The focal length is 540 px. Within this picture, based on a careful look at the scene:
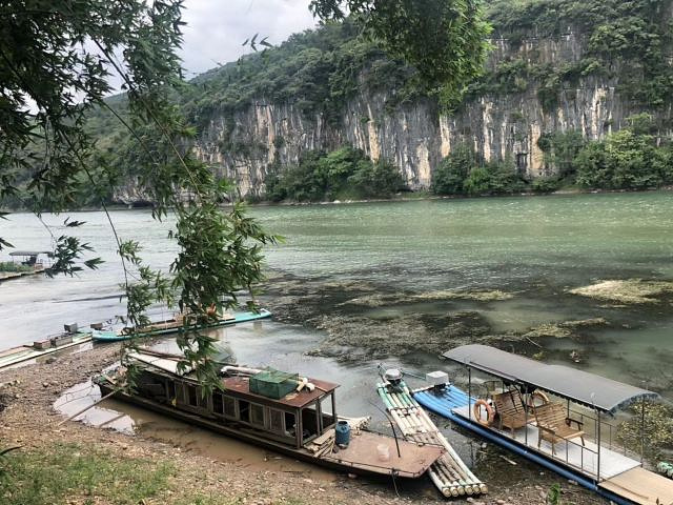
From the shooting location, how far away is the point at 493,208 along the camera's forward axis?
61.0m

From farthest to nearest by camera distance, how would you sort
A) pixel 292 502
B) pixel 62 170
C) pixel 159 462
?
pixel 159 462 > pixel 292 502 > pixel 62 170

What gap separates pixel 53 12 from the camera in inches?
187

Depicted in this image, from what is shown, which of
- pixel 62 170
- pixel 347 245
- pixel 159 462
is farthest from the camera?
pixel 347 245

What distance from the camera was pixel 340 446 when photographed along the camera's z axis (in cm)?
1116

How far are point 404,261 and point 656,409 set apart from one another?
22359 mm

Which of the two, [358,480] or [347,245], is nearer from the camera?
[358,480]

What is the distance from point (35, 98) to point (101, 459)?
24.3ft

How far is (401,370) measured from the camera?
1636cm

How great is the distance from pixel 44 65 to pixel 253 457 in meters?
8.72

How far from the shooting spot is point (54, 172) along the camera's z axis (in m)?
6.46

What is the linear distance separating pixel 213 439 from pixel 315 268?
2256 cm

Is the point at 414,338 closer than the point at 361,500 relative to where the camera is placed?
No

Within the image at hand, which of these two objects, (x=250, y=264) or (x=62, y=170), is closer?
(x=250, y=264)

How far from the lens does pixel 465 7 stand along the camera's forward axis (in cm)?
687

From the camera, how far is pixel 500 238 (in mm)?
40219

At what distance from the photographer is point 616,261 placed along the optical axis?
2930 cm

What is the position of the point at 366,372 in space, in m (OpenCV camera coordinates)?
(0.92, 3.68, 16.53)

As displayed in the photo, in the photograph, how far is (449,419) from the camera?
1284 centimetres

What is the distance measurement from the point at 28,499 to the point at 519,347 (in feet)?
46.9

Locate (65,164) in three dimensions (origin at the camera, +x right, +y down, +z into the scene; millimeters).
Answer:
(-3230, -1047, 6457)

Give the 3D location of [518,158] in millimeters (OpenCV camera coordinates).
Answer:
(26204, -13517, 77750)

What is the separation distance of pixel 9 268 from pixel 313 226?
2885 centimetres
